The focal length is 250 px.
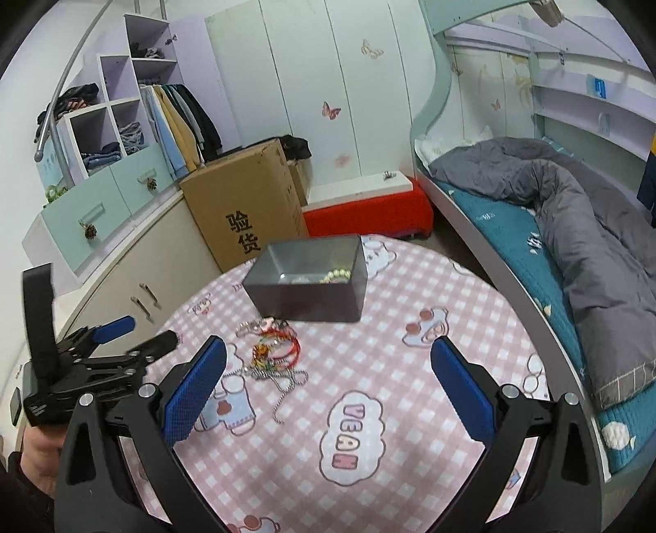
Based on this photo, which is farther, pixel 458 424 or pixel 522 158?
pixel 522 158

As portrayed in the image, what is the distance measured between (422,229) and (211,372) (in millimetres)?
1580

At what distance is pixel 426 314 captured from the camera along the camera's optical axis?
285mm

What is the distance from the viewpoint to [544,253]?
25.22 inches

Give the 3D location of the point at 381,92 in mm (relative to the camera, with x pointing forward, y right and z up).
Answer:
(1292, 344, 1099)

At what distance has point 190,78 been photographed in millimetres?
1087

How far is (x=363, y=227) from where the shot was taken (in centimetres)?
148.9

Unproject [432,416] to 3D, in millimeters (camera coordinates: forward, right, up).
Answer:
(189, 97, -137)

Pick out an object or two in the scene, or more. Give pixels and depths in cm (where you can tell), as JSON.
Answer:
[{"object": "grey duvet", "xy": [582, 230]}, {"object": "tin", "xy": [312, 283], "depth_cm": 27.6}]

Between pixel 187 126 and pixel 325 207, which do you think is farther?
pixel 325 207

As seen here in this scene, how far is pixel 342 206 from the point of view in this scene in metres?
1.42

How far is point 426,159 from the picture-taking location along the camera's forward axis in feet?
4.48

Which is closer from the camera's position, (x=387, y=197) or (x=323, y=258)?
(x=323, y=258)

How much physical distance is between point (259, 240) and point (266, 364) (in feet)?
3.02

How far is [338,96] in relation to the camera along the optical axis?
132.1 centimetres

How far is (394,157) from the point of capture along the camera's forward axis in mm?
1555

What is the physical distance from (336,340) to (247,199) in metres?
0.88

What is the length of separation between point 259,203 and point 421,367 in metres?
0.95
